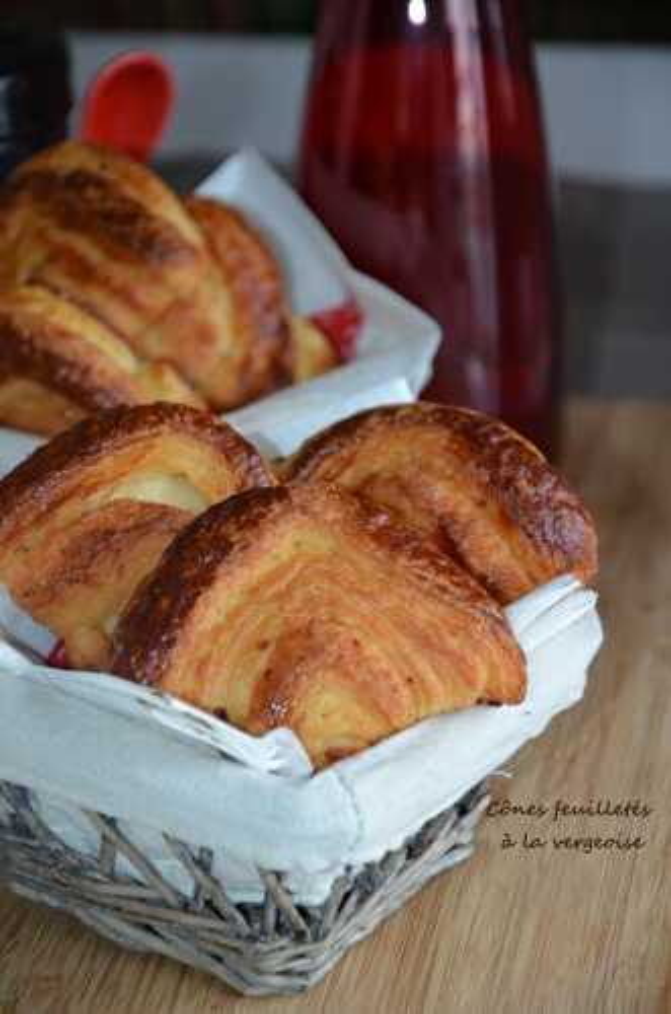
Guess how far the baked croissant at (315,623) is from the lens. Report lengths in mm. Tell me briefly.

The z-distance from the camera to the baked croissant at (315,623) is 705 millimetres.

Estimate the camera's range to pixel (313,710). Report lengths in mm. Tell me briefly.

Pixel (313,710) appears at a camera distance of 702 millimetres.

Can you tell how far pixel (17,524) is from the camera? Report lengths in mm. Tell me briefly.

Along the camera's viewing axis, pixel (17,524) is 751 millimetres out.

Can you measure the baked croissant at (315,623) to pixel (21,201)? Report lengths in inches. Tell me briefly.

The 3D distance between the baked croissant at (315,623) and pixel (21,201) comes to 10.3 inches.

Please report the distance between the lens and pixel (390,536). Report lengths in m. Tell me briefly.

Pixel (390,536) is at a depth of 0.731 metres.

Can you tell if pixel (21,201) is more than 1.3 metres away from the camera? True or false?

false

